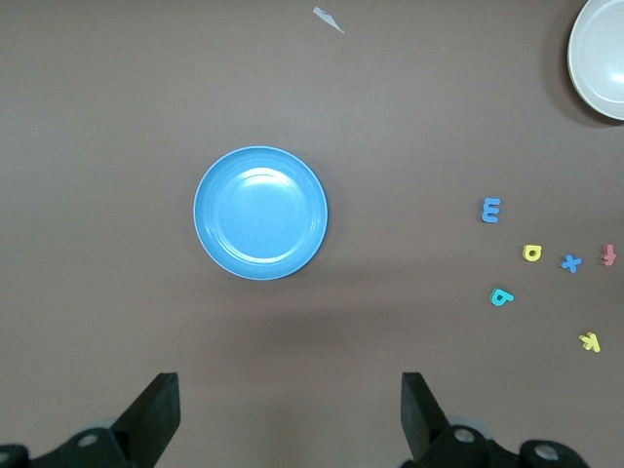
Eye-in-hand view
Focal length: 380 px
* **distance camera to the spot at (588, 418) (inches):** 24
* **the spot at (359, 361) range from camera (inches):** 24
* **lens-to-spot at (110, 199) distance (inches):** 23
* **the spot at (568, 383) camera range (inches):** 24
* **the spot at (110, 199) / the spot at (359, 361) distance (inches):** 18
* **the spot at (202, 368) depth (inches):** 24
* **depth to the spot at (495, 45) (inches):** 21
